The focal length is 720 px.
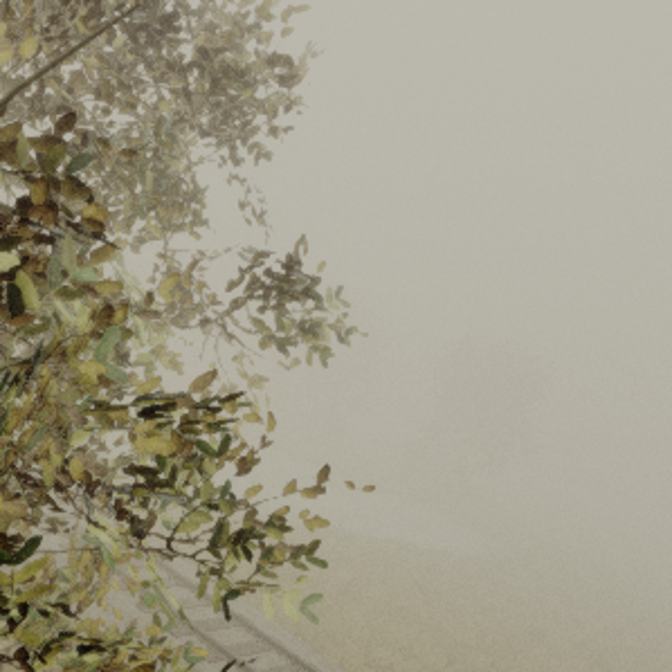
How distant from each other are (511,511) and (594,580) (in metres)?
16.6

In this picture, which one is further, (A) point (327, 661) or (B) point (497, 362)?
(B) point (497, 362)

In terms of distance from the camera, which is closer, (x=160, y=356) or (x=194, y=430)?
(x=194, y=430)

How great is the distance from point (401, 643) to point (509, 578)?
14.0m

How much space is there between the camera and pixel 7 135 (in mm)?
2365

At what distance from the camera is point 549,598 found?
3039 centimetres

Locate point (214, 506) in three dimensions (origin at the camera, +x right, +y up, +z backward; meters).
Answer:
(-0.51, -0.73, -2.90)

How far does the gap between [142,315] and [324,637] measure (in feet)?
54.6

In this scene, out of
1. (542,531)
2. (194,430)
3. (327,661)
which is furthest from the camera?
(542,531)

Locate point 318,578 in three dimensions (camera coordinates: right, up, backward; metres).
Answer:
(-0.59, -7.63, -21.59)

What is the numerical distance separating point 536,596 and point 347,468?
20588 millimetres

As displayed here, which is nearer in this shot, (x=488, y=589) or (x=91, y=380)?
(x=91, y=380)

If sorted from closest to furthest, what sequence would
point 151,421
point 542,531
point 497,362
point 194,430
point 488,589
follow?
point 151,421
point 194,430
point 488,589
point 542,531
point 497,362

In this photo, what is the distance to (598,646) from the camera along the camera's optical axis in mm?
26171

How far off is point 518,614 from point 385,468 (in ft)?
89.1
